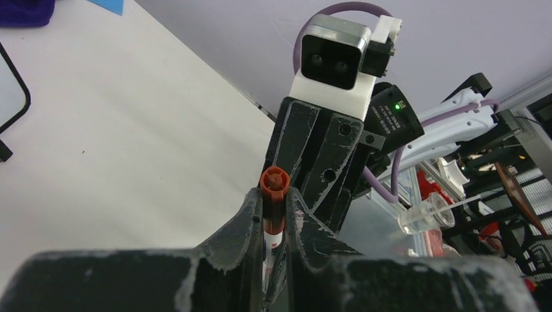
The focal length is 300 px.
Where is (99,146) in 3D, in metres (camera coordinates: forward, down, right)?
(0.404, -0.013, -0.236)

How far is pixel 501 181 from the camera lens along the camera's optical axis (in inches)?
123.83

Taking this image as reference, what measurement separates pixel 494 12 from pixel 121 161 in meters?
0.684

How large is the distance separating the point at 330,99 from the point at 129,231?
30.1 centimetres

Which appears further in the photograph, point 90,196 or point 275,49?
point 275,49

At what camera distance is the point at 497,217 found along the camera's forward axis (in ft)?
11.134

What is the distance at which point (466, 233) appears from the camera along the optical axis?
3628 mm

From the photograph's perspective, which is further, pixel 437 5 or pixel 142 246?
pixel 437 5

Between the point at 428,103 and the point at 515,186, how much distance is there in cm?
343.8

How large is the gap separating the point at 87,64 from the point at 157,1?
0.286 meters

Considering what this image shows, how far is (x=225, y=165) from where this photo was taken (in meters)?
0.539

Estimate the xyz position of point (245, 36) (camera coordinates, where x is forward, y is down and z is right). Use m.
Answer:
(0.674, -0.268, -0.068)

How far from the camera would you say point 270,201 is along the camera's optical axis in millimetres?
119

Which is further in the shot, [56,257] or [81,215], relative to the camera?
[81,215]

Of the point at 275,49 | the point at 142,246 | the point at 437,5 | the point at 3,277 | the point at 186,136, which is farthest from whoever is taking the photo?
the point at 275,49

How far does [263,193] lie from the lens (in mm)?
128

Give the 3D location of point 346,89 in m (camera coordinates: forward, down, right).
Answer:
(0.219, -0.048, 0.051)

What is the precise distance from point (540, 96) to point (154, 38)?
0.796m

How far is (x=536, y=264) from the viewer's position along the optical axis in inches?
132.72

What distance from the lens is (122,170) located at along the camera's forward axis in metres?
0.409

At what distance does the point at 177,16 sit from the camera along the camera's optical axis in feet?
2.209

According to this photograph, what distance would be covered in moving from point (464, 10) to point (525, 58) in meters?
0.165

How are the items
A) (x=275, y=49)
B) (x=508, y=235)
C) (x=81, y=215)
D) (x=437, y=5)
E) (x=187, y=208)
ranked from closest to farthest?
(x=81, y=215)
(x=187, y=208)
(x=437, y=5)
(x=275, y=49)
(x=508, y=235)
